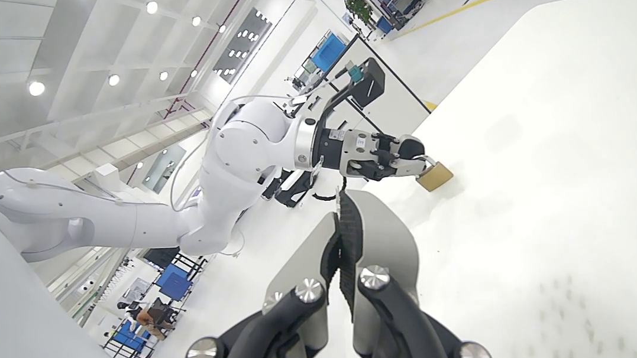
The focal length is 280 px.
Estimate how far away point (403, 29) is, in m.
5.797
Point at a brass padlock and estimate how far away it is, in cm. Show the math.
Pixel: (437, 173)
Opposite edges: (422, 186), (440, 163)
Span in pixels = √((440 − 422)² + (186 − 163)²) = 29 px
Real span ≈ 4.3 cm
Distance from the camera = focal length × real span / span in pixels = 280 × 4.3 / 29 = 41.5 cm
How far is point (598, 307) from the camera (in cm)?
17.7
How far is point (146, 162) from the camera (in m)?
5.702
